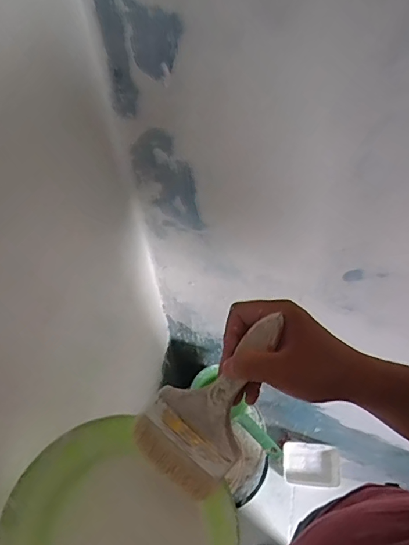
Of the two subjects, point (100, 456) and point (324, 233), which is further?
point (324, 233)

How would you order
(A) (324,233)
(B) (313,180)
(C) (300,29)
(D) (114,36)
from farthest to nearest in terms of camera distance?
(A) (324,233), (B) (313,180), (D) (114,36), (C) (300,29)

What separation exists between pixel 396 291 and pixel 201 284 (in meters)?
0.356

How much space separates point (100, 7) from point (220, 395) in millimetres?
399

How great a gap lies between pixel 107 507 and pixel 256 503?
1.021 metres

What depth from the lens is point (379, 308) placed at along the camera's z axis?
653 mm

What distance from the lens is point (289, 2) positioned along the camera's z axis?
35.6 cm

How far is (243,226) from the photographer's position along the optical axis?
63.0 centimetres

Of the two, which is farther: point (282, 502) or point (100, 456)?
point (282, 502)

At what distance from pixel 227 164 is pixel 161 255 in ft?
0.999

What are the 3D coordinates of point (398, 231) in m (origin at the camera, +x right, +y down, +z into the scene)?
(0.230, -0.048, 0.516)

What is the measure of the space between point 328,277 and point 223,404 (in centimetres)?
32.7

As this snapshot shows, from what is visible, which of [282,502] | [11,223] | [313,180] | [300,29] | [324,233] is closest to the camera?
[300,29]

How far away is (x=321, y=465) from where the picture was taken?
1.365 m

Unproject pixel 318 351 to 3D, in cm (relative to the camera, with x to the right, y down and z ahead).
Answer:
(9.4, 6.6, 36.1)

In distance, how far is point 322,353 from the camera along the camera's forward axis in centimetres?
36.2

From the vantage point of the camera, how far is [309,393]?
354 mm

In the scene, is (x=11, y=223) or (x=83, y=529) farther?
(x=11, y=223)

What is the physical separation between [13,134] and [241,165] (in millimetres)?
307

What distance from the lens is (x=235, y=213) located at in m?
0.616

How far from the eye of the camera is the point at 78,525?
419 millimetres

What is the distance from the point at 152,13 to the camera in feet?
1.382

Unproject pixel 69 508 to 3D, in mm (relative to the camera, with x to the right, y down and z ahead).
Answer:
(-131, 228, 423)
